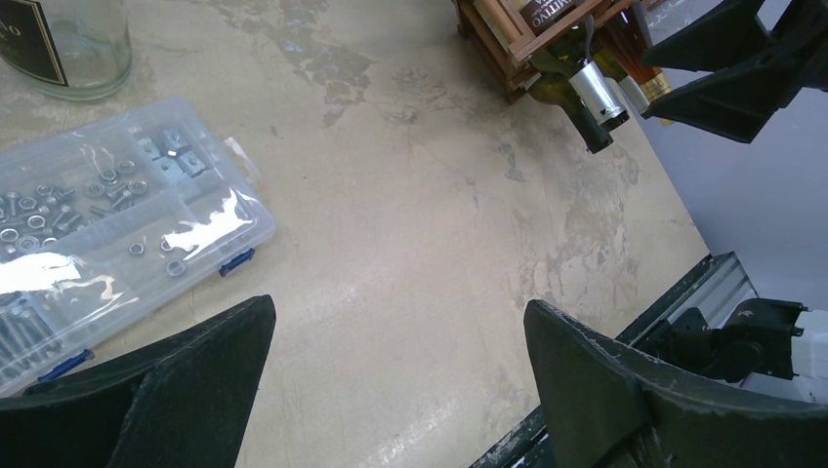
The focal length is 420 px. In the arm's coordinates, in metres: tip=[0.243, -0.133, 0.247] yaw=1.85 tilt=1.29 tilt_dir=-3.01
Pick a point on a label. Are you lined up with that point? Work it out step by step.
Label: at (26, 44)
Going straight down, the gripper lands at: (278, 370)
Gap right in the picture ≈ -0.199 m
Gap up in the picture ≈ 0.185 m
Picture right, in the arm's axes = (cos(yaw), sin(yaw)) = (cos(1.85), sin(1.85)) = (-0.276, 0.961)
Picture up, in the arm's axes = (-sin(yaw), cos(yaw)) = (-0.961, -0.276)
Move = gap right * picture right + gap up * picture up = -0.199 * (-0.276, 0.961) + 0.185 * (-0.961, -0.276) = (-0.123, -0.242) m
New position = tip + move = (0.243, -0.133) + (-0.123, -0.242) = (0.120, -0.375) m
Distance to move = sqrt((-0.123)^2 + (-0.242)^2) = 0.271 m
Lined up (within 0.02 m)? 0.271 >= 0.02, so no
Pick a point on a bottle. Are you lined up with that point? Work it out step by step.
Bottle: at (64, 38)
Going straight down, the gripper lands at: (278, 370)
Gap right in the picture ≈ -0.178 m
Gap up in the picture ≈ 0.191 m
Picture right, in the arm's axes = (cos(yaw), sin(yaw)) = (cos(1.85), sin(1.85)) = (-0.276, 0.961)
Picture up, in the arm's axes = (-sin(yaw), cos(yaw)) = (-0.961, -0.276)
Move = gap right * picture right + gap up * picture up = -0.178 * (-0.276, 0.961) + 0.191 * (-0.961, -0.276) = (-0.134, -0.224) m
New position = tip + move = (0.243, -0.133) + (-0.134, -0.224) = (0.109, -0.357) m
Distance to move = sqrt((-0.134)^2 + (-0.224)^2) = 0.261 m
Lined up (within 0.02 m)? 0.261 >= 0.02, so no
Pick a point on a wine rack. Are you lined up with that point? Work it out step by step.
Wine rack: at (521, 36)
Going straight down, the gripper lands at: (278, 370)
Gap right in the picture ≈ 0.141 m
Gap up in the picture ≈ 0.273 m
Picture right, in the arm's axes = (cos(yaw), sin(yaw)) = (cos(1.85), sin(1.85)) = (-0.276, 0.961)
Picture up, in the arm's axes = (-sin(yaw), cos(yaw)) = (-0.961, -0.276)
Move = gap right * picture right + gap up * picture up = 0.141 * (-0.276, 0.961) + 0.273 * (-0.961, -0.276) = (-0.301, 0.060) m
New position = tip + move = (0.243, -0.133) + (-0.301, 0.060) = (-0.058, -0.073) m
Distance to move = sqrt((-0.301)^2 + 0.060^2) = 0.307 m
Lined up (within 0.02 m)? 0.307 >= 0.02, so no
